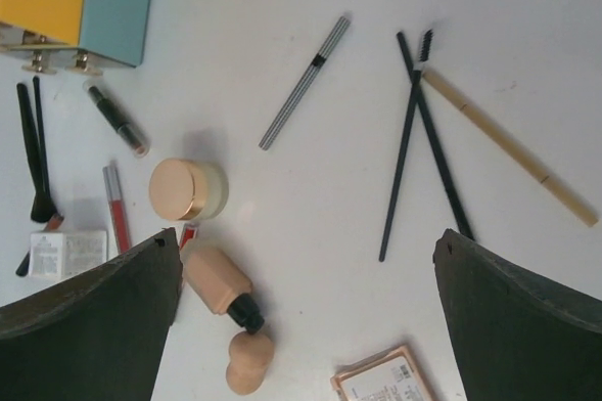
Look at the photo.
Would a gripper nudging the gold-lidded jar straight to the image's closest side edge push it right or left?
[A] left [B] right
[A] left
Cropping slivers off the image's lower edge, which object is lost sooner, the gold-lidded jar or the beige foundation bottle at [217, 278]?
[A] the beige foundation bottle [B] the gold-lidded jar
[A] the beige foundation bottle
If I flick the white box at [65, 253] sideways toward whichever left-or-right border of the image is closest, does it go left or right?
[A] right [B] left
[B] left
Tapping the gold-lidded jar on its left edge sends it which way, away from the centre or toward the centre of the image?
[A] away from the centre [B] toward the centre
[B] toward the centre
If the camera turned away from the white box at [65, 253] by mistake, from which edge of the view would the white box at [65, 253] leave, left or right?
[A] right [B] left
[B] left
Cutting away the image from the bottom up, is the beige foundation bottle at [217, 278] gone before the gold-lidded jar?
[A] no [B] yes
[B] yes
